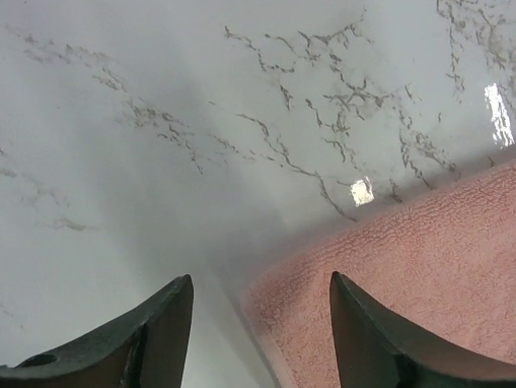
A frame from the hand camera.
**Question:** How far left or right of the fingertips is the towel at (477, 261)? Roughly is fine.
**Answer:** 10 cm to the right.

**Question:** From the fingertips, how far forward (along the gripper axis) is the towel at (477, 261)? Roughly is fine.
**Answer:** 3 cm.

